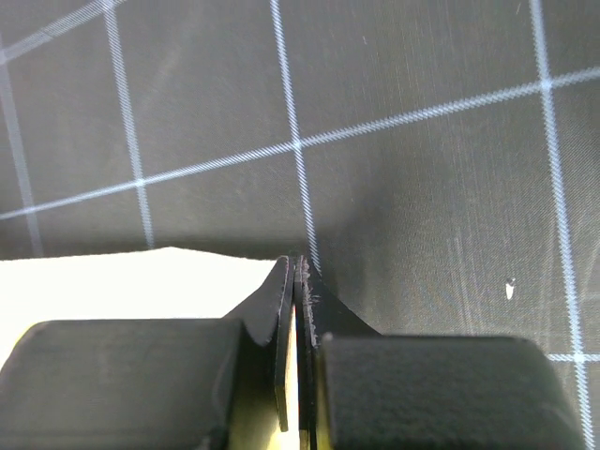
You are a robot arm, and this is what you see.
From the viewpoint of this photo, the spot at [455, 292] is 15.9 centimetres away.
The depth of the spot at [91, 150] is 23.3 centimetres.
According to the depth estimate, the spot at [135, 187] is 22.2 centimetres from the camera.
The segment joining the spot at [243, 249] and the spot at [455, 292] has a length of 10.7 centimetres.
